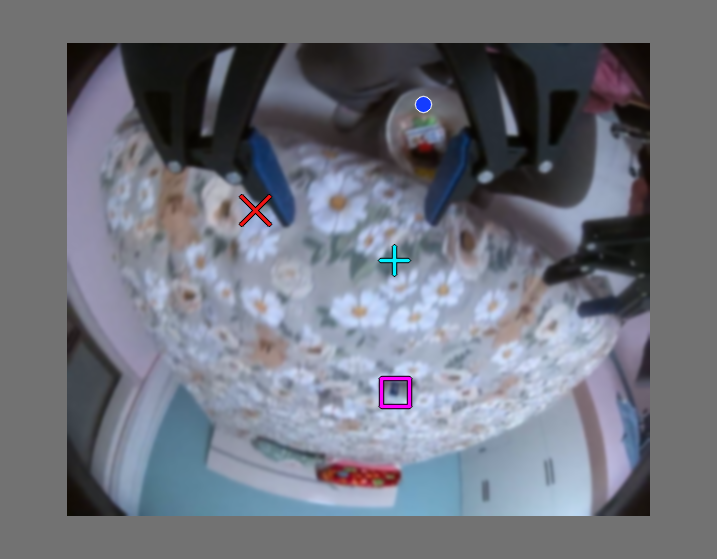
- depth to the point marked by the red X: 241 millimeters.
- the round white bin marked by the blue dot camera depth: 505 millimeters.
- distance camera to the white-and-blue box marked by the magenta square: 434 millimeters.
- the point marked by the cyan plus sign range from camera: 273 millimeters.
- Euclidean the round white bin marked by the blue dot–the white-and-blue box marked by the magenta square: 779 millimeters.
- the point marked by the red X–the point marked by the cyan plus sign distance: 182 millimeters.
